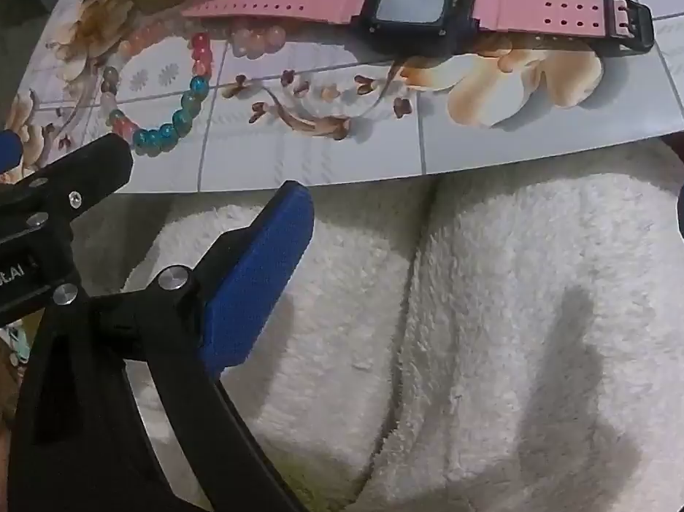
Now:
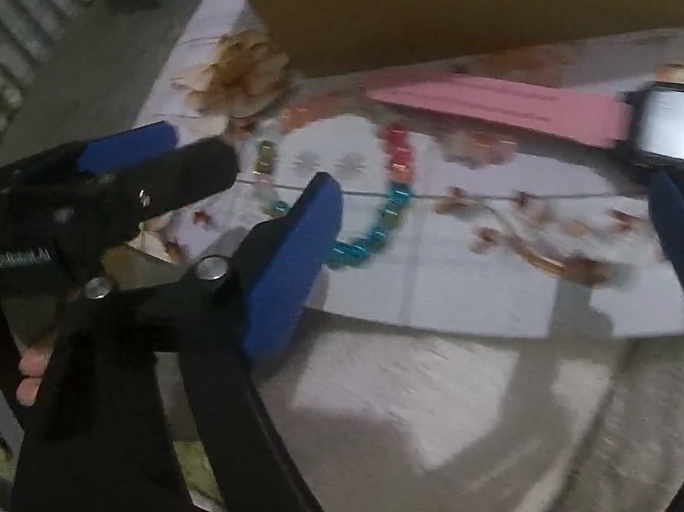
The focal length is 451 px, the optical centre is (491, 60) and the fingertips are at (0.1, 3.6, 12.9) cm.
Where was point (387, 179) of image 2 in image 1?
[192, 77]
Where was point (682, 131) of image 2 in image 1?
[411, 2]
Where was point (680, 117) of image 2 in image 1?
out of view
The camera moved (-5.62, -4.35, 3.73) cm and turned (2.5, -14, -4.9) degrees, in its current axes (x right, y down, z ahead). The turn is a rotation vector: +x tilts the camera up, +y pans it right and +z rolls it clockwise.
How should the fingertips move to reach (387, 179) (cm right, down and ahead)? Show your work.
In image 1: (192, 77)
Lens distortion: large, but it mostly cancels out here
Without the rotation = (192, 77) rotated by (-2.5, 14, 4.9) degrees = (329, 75)
Parallax in y = 75 - 179 = -104 px
Pixels from centre = 75 - 60 = 15 px
Depth = (focal length · move down - pixels from centre · move ahead) / parallax = (451 · (-4.35) - 15 · 3.73) / (-104) = (-1961.85 - 55.95) / (-104) = -2017.8 / (-104) = 19.4 cm
Right of the camera ≈ -4.7 cm
Down from the camera ≈ 5.3 cm
Offset = (right, down, depth) - fingertips = (-4.7, 5.3, 19.4) - (0.1, 3.6, 12.9) = (-4.8, 1.7, 6.5) cm
Would closing now pinch that exact spot? no
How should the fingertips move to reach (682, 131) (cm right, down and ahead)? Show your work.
In image 1: (411, 2)
Lens distortion: too large to triangulate
Depth ≈ 15.3 cm
Right of the camera ≈ 7.0 cm
Down from the camera ≈ 2.6 cm
Offset = (right, down, depth) - fingertips = (7.0, 2.6, 15.3) - (0.1, 3.6, 12.9) = (6.9, -1.0, 2.4) cm
Would closing now pinch that exact spot? no
